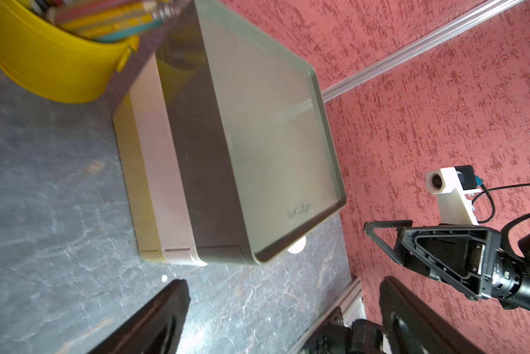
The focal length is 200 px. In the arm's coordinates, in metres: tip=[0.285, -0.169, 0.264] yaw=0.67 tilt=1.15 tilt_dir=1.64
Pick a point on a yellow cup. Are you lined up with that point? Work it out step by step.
Yellow cup: pixel (52, 64)
Spot straight below the gripper: (118, 271)
Gap right in the picture ~ -0.112 m
Gap up in the picture ~ 0.173 m
Picture right, in the arm's axes = (cos(yaw), sin(yaw)) = (cos(0.67), sin(0.67)) = (0.784, 0.621)
Picture up, in the arm's axes = (-sin(yaw), cos(yaw)) = (-0.621, 0.784)
Move = gap right * picture right + gap up * picture up = -0.112 * (0.784, 0.621) + 0.173 * (-0.621, 0.784) = (-0.195, 0.066) m
Target = tip + move = (0.285, -0.169) + (-0.195, 0.066) = (0.090, -0.103) m
Distance to move = sqrt((-0.195)**2 + 0.066**2) = 0.206 m
Lined up (within 0.02 m)? 0.206 >= 0.02, so no
